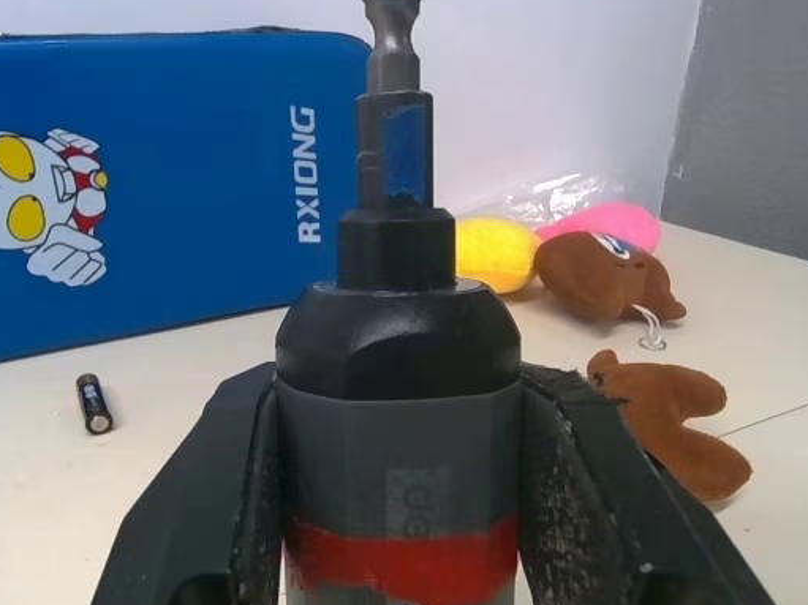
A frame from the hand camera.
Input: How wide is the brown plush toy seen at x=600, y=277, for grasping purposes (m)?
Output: 0.089 m wide.
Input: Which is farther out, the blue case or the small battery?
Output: The blue case lies farther out.
